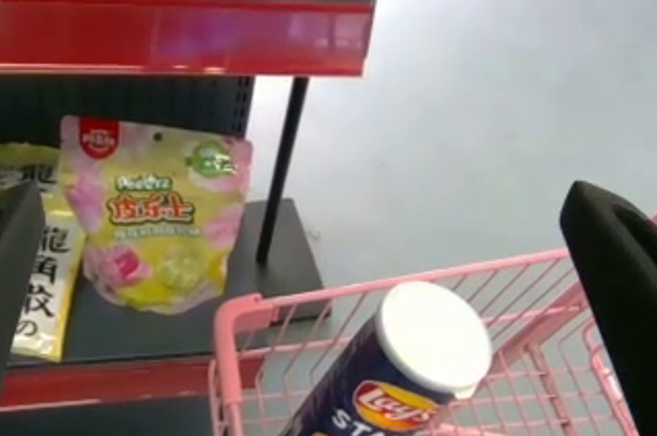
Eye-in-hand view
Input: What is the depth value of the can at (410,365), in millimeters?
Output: about 360 millimeters
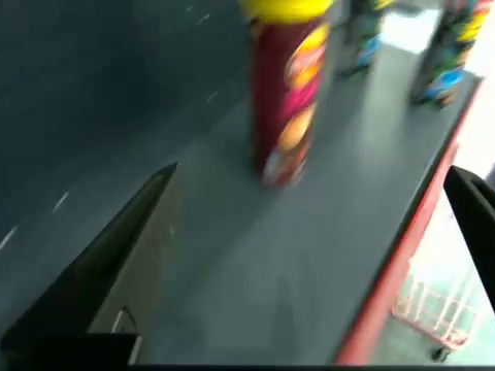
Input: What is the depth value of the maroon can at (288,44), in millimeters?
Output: about 267 millimeters
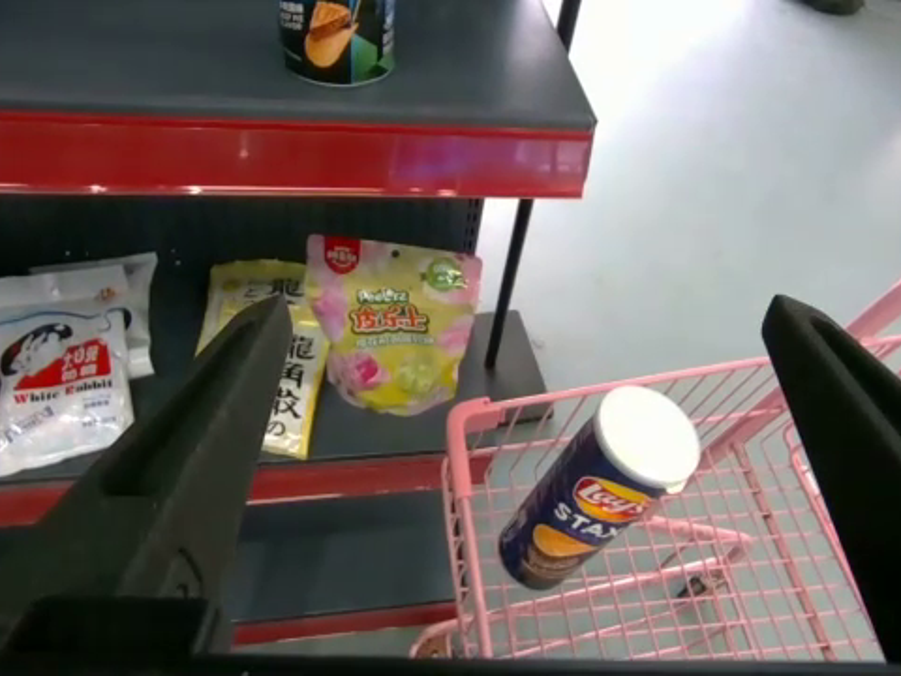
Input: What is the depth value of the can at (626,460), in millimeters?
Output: about 360 millimeters
